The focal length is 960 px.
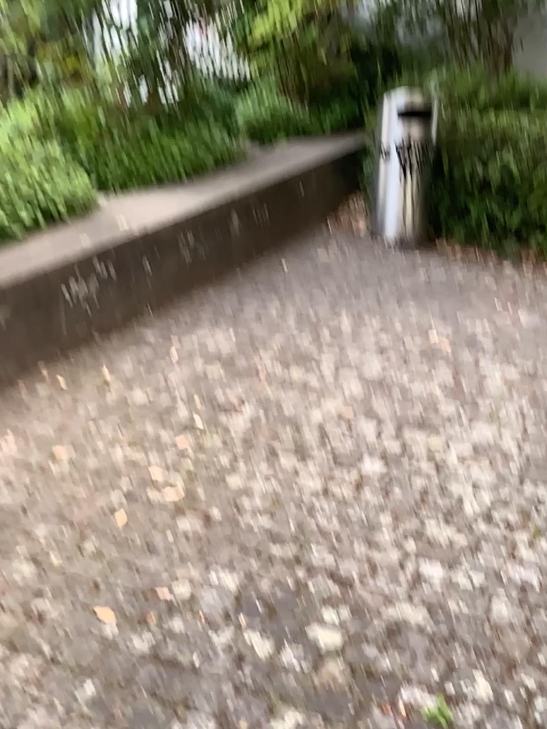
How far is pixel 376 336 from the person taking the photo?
4271 mm

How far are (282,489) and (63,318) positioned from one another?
1.53 m

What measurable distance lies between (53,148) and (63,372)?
4.57 ft

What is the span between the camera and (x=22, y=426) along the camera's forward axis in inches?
130

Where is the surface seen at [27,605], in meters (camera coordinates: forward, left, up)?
(2.36, 0.60, -0.59)

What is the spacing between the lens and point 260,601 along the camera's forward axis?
2.40 metres

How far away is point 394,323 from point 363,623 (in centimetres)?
231

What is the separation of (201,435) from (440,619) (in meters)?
1.23

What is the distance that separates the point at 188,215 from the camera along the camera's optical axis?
4577 millimetres

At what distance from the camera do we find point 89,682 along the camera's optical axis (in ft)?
6.89

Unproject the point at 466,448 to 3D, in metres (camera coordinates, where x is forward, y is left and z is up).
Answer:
(3.25, -0.66, -0.29)

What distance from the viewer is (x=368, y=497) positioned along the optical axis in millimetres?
2908

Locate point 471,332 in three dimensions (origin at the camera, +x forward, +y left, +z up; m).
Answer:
(4.37, -0.91, 0.15)

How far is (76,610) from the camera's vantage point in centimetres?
234

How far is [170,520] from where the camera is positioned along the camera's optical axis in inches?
109

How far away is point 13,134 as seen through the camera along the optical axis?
4402 mm
